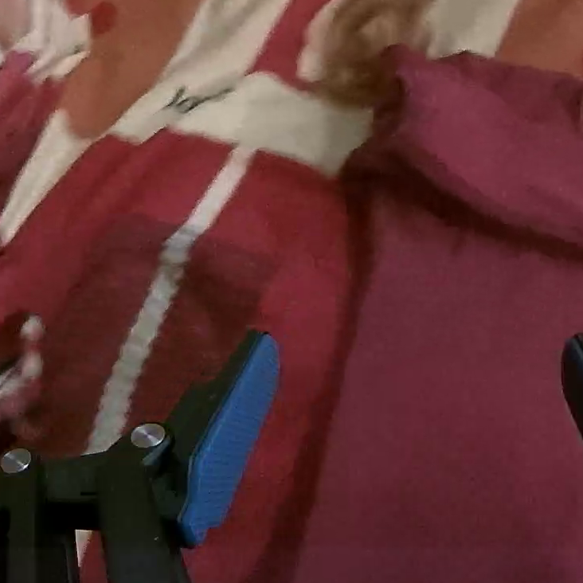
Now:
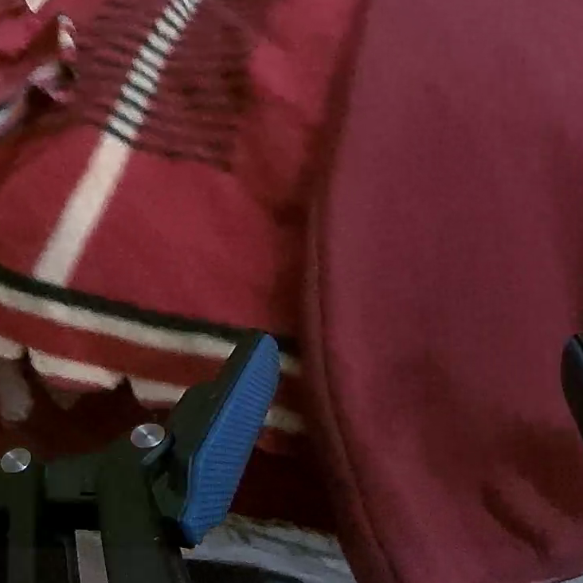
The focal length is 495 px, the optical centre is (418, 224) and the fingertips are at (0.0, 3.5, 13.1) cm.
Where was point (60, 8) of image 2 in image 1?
[38, 253]
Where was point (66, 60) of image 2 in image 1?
[30, 395]
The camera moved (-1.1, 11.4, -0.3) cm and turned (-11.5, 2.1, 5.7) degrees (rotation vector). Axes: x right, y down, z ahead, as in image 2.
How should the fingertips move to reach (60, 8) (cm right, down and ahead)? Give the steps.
Match in image 1: (38, 253)
Lens distortion: too large to triangulate
Depth ~ 19.6 cm
Right of the camera ~ -19.4 cm
Down from the camera ~ -11.7 cm
Offset = (right, down, depth) - fingertips = (-19.4, -11.7, 19.6) - (0.0, 3.5, 13.1) = (-19.4, -15.2, 6.5) cm
If I closed now, would that point be between the fingertips? no
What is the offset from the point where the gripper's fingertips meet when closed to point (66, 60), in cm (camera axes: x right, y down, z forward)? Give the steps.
Match in image 1: (30, 395)
Lens distortion: too large to triangulate
Depth ~ 14.9 cm
Right of the camera ~ -13.8 cm
Down from the camera ~ -6.4 cm
Offset = (right, down, depth) - fingertips = (-13.8, -6.4, 14.9) - (0.0, 3.5, 13.1) = (-13.8, -9.9, 1.8) cm
If I closed now, would that point be between the fingertips? no
